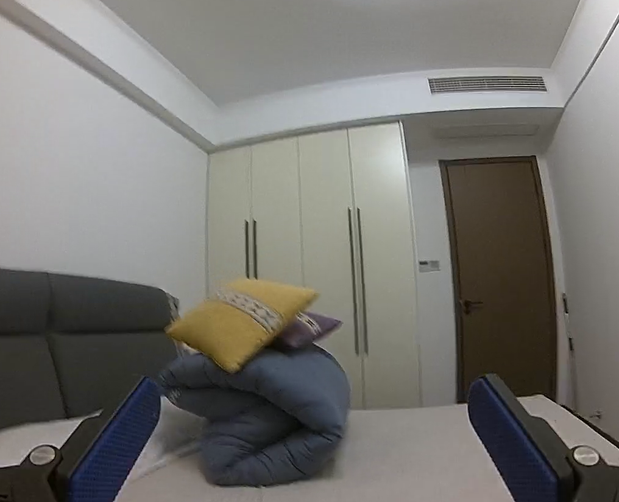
Query: How far off is point (401, 209) from whoever took this picture? Use m. Leave out the unit.
Result: 2.37
Query: Which is closer to the camera if you compare point (272, 294) and point (374, 249)?
Result: point (272, 294)
Query: I'd like the distance from the camera to point (371, 373). Use m. Leave out the unit.
Result: 2.20
Query: Point (374, 249) and point (364, 286): distance? Use m. Leave out the unit.
Result: 0.24
